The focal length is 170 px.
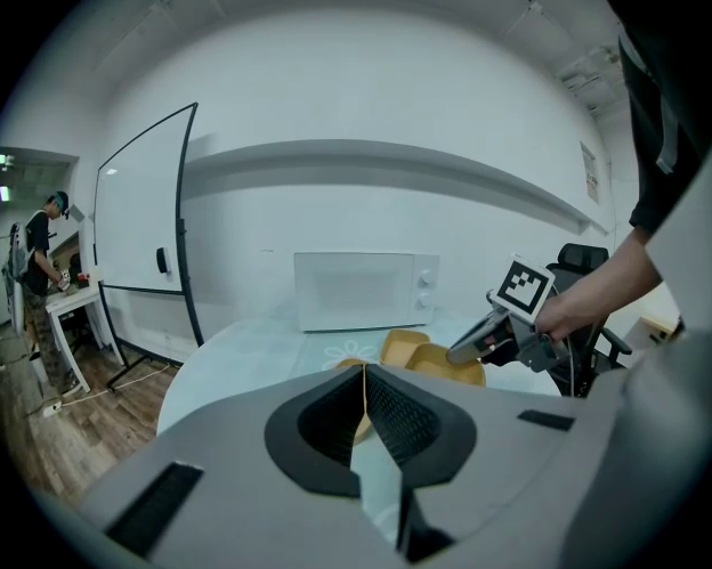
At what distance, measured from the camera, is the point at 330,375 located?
9.3 cm

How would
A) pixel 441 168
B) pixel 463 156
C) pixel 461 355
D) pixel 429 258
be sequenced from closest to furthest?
pixel 461 355 → pixel 429 258 → pixel 463 156 → pixel 441 168

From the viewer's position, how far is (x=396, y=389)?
7.5 cm

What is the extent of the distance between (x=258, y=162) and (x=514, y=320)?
3.816 feet

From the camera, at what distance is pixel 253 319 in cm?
60.3

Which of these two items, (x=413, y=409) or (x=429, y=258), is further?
(x=429, y=258)

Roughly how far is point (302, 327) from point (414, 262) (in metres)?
0.405

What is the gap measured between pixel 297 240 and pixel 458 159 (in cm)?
89.8

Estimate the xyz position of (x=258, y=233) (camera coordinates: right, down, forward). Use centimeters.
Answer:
(-52.4, -27.4, 83.7)

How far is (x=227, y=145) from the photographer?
1.898ft

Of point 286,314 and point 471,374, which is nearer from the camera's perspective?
point 471,374

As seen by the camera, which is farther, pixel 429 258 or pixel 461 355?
pixel 429 258

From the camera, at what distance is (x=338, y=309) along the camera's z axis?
1.709 ft

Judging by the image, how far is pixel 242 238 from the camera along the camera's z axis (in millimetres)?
841

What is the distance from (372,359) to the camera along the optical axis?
42.2 centimetres

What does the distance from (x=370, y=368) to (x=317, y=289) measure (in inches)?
16.36

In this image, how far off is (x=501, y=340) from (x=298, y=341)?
0.488 meters

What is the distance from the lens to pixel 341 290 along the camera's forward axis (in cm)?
50.7

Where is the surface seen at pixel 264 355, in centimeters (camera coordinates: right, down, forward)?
(-24.5, 18.9, 41.3)

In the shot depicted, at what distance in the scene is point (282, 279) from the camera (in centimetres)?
89.8

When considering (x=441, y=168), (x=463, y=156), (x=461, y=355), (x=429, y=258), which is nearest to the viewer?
(x=461, y=355)

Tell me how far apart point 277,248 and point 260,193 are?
1.030 feet

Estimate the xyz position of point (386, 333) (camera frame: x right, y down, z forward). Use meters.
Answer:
(0.098, 0.161, 0.547)
